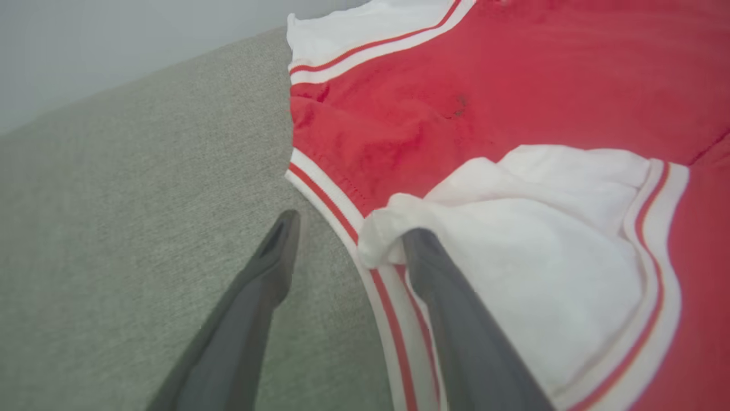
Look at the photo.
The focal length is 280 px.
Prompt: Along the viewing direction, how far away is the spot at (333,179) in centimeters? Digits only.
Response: 14.2

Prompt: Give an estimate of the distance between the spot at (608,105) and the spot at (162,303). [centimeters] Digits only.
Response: 26.5

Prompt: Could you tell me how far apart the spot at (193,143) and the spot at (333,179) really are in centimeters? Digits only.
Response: 10.5

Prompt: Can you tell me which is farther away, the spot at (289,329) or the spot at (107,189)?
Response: spot at (107,189)

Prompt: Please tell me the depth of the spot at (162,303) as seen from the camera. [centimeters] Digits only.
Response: 12.5

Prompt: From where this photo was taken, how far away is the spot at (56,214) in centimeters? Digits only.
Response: 15.9

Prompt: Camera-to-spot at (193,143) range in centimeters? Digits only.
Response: 17.8

